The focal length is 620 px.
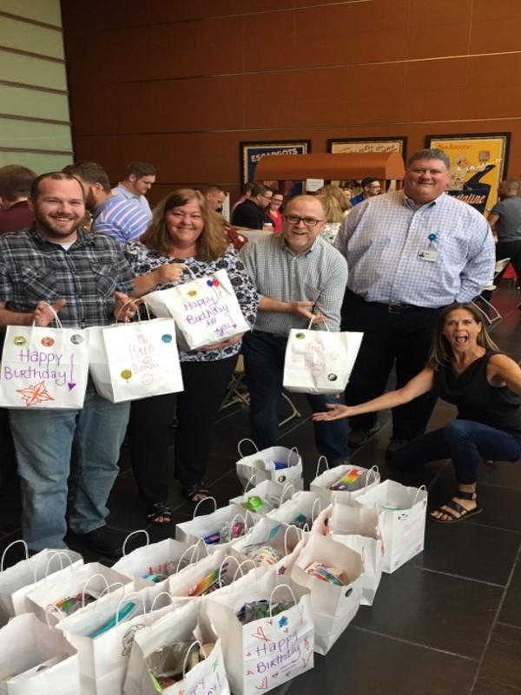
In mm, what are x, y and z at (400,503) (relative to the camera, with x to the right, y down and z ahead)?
(570, 635, 2520)

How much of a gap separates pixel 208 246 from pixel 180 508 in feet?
3.91

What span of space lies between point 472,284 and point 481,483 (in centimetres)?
100

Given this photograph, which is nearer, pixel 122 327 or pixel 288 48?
pixel 122 327

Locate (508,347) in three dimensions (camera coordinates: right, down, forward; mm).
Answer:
(2253, 0, 5637)

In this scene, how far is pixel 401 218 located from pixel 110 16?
9622 mm

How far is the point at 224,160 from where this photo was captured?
1037cm

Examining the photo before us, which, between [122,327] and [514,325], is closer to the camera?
[122,327]

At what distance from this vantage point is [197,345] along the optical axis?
2379mm

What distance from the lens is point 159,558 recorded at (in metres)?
2.04

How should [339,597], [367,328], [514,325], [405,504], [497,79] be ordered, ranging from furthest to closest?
[497,79] → [514,325] → [367,328] → [405,504] → [339,597]

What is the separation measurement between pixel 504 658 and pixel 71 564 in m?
1.35

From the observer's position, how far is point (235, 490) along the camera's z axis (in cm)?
300

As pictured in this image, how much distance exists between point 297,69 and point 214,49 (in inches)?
58.6

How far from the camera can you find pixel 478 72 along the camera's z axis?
858 cm

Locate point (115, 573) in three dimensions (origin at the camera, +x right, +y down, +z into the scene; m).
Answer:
(-0.43, 0.67, 1.84)

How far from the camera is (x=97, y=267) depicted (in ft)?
7.02

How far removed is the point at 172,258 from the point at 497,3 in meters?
8.01

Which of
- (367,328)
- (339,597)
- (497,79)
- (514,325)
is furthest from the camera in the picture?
(497,79)

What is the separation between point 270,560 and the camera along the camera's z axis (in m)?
2.01

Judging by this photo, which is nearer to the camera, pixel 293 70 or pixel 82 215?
pixel 82 215

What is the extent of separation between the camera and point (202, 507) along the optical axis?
2840 mm

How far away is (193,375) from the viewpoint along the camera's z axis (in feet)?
8.52
